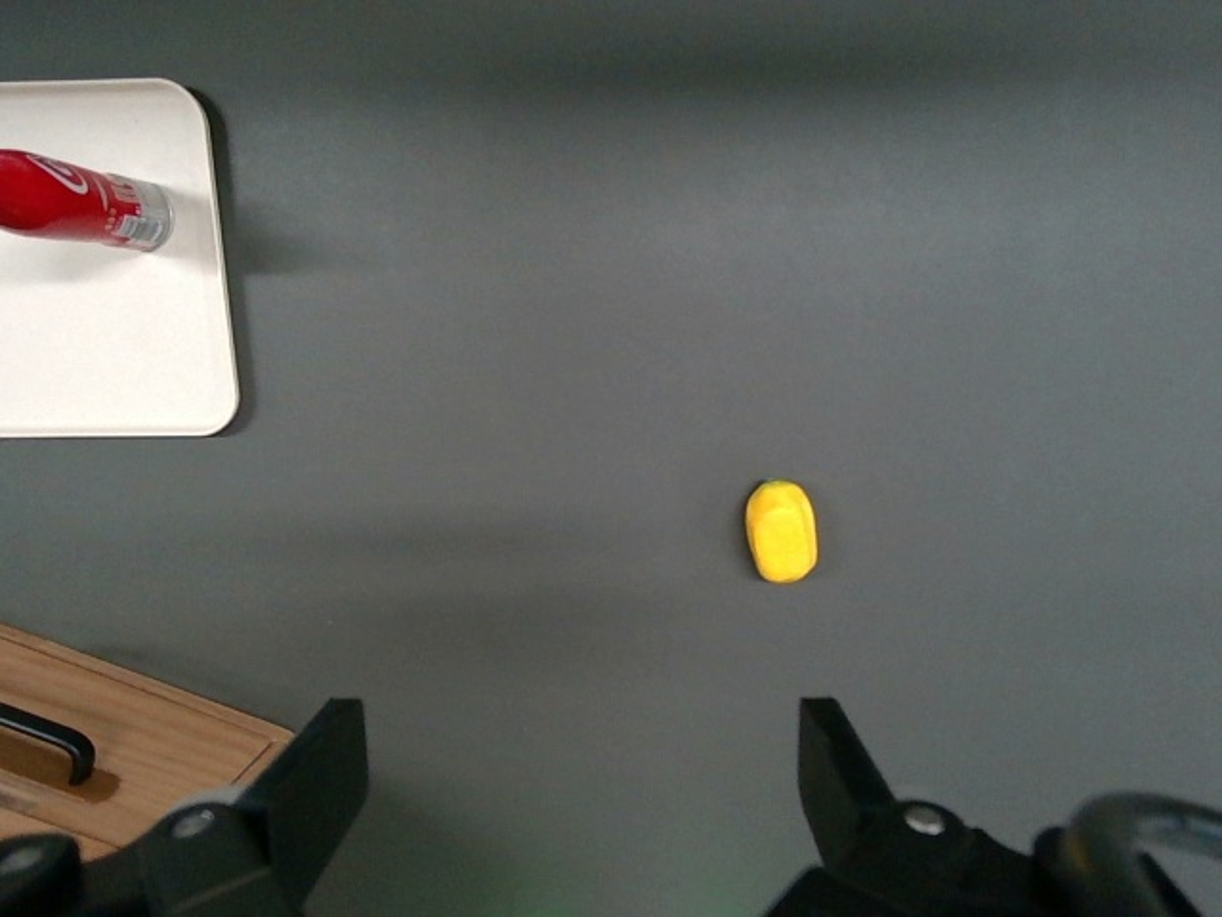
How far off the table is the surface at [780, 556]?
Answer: 4 cm.
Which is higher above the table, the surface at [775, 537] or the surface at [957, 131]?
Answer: The surface at [775, 537].
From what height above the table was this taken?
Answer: 57 cm.
